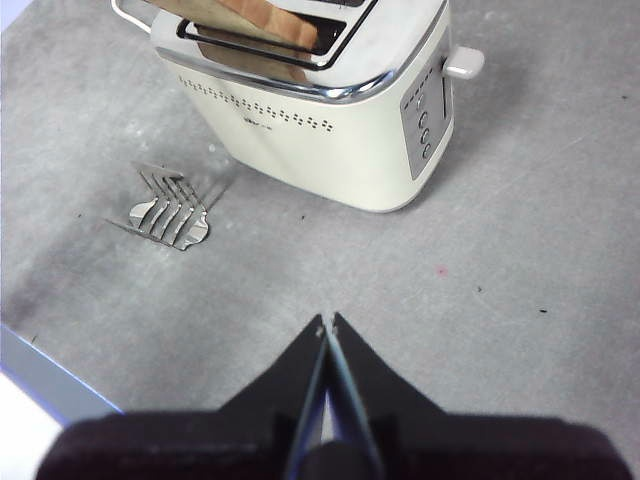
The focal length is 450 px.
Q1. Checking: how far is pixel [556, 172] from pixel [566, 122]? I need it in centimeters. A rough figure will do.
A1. Around 6 centimeters.

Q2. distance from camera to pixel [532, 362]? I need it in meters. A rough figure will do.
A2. I'd estimate 0.36 meters.

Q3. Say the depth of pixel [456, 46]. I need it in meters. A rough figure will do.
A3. 0.36 meters or so.

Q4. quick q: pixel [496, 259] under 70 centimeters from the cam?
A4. yes

